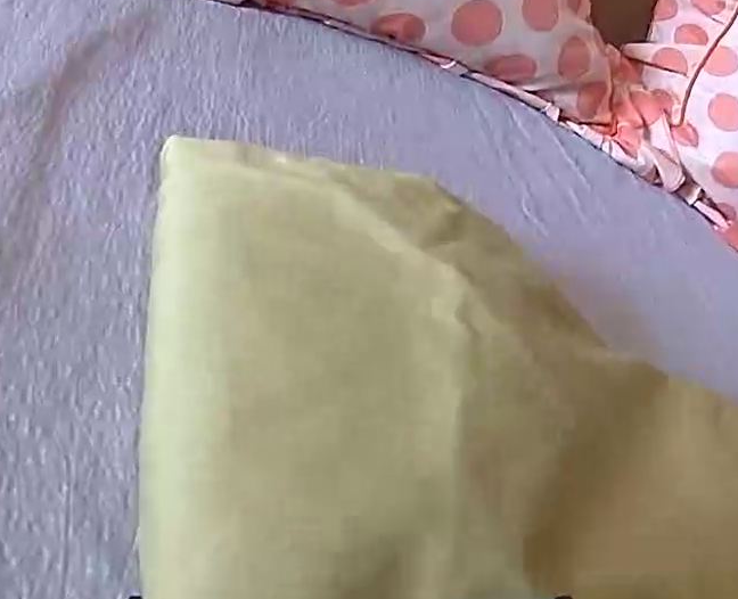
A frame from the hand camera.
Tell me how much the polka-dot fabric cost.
I can't tell its price from the photo.
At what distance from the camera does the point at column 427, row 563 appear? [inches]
Maybe 4.8 inches.
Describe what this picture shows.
A piece of yellow-green fabric lies on a pale lavender-grey cloth surface, with white fabric patterned in pink polka dots along the top right.
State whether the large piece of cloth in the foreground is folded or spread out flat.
Folded, with some creases
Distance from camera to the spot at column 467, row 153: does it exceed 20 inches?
No
